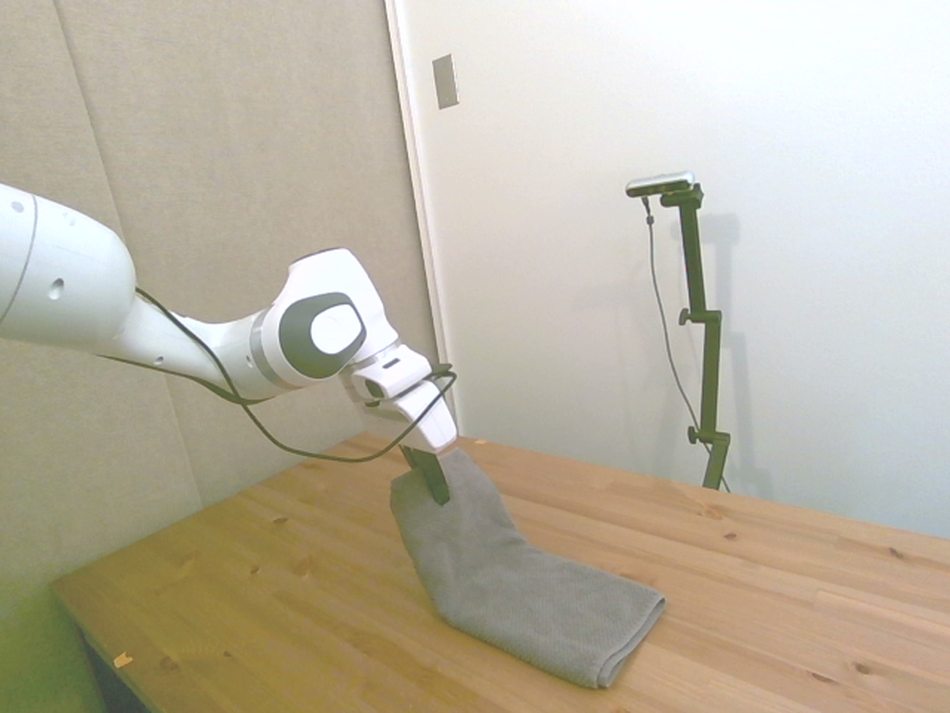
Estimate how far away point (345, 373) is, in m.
0.689
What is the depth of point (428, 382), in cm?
66.7
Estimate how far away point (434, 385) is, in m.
0.664
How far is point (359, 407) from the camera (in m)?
0.796
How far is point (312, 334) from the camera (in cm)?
59.0
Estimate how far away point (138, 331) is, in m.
0.561
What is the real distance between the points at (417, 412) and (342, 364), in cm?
9.7
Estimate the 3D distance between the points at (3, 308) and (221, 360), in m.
0.239
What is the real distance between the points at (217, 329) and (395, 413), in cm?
22.0
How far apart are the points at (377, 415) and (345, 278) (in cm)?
18.9
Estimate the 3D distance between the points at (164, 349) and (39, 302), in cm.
17.5
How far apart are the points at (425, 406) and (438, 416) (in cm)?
2.0
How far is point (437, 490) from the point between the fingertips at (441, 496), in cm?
1.9
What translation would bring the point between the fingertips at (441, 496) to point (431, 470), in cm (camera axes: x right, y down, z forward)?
-1.2, -4.0, -2.6
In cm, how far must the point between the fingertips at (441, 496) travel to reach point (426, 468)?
5.5
